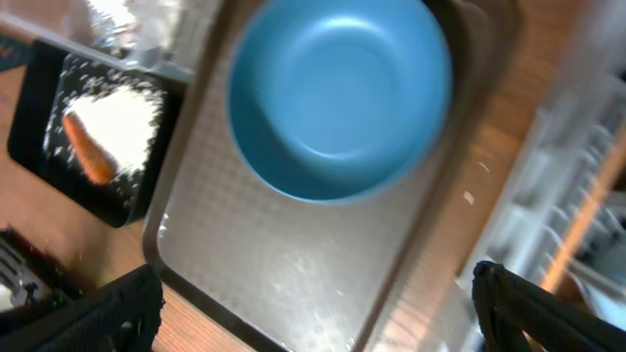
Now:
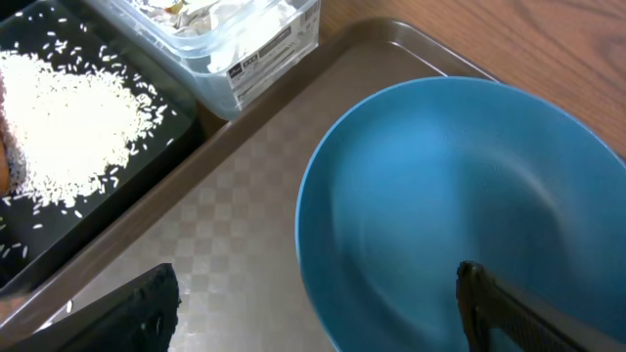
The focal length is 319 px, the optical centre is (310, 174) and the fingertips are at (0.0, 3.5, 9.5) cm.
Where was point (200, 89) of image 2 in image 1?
[161, 75]
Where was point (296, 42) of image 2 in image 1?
[198, 11]
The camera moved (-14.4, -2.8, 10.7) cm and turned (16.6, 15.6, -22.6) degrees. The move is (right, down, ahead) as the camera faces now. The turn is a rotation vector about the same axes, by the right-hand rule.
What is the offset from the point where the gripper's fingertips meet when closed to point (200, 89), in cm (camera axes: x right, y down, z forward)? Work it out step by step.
Match in image 1: (161, 75)
Lens distortion: small
Without the rotation = (161, 75) rotated by (-16.6, -15.6, 22.6) degrees = (96, 90)
Shift in x = 96 - 200 = -104 px
Pixels from centre = 96 - 310 = -214 px
Depth = (focal length * move right - pixels from centre * move ahead) / shift = (319 * (-14.4) - (-214) * 10.7) / (-104) = (-4593.6 - (-2289.8)) / (-104) = -2303.8 / (-104) = 22.2 cm
Right of the camera = (x - centre x) * depth / focal length = (200 - 310) * 22.2 / 319 = -7.7 cm
Down from the camera = (y - centre y) * depth / focal length = (89 - 174) * 22.2 / 319 = -5.9 cm
Offset = (right, down, depth) - fingertips = (-7.7, -5.9, 22.2) - (0.0, 3.5, 9.5) = (-7.7, -9.4, 12.7) cm
Would the fingertips close on that exact spot? no
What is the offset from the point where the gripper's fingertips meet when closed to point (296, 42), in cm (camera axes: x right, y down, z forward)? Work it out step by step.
Match in image 1: (198, 11)
Lens distortion: small
Without the rotation = (198, 11) rotated by (-16.6, -15.6, 22.6) degrees = (168, 57)
Shift in x = 168 - 296 = -128 px
Pixels from centre = 168 - 310 = -142 px
Depth = (focal length * move right - pixels from centre * move ahead) / shift = (319 * (-14.4) - (-142) * 10.7) / (-128) = (-4593.6 - (-1519.4)) / (-128) = -3074.2 / (-128) = 24.0 cm
Right of the camera = (x - centre x) * depth / focal length = (296 - 310) * 24.0 / 319 = -1.1 cm
Down from the camera = (y - centre y) * depth / focal length = (42 - 174) * 24.0 / 319 = -9.9 cm
Offset = (right, down, depth) - fingertips = (-1.1, -9.9, 24.0) - (0.0, 3.5, 9.5) = (-1.1, -13.4, 14.5) cm
Would the fingertips close on that exact spot? no
